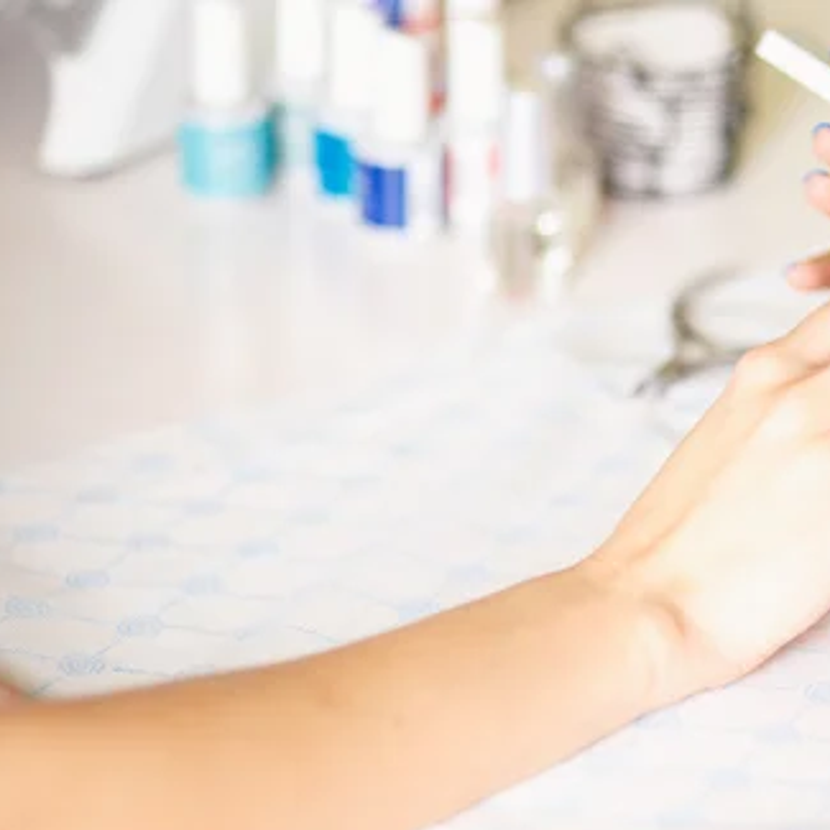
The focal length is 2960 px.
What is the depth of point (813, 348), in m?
0.925
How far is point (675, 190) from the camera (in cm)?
117.7
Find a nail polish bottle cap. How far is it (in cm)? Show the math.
Location: (399, 90)
Opposite edges: (399, 31), (402, 144)
Span in the image = √((402 − 399)² + (144 − 31)²) = 113 px
True span ≈ 4.2 cm
Depth = focal length × true span / span in the image = 2960 × 4.2 / 113 = 110.0 cm
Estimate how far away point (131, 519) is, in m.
0.951
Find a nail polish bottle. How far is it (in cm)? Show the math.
Location: (399, 144)
Opposite edges: (397, 31), (402, 233)
Span in the image = √((402 − 397)² + (233 − 31)²) = 202 px
True span ≈ 7.7 cm
Depth = focal length × true span / span in the image = 2960 × 7.7 / 202 = 112.8 cm
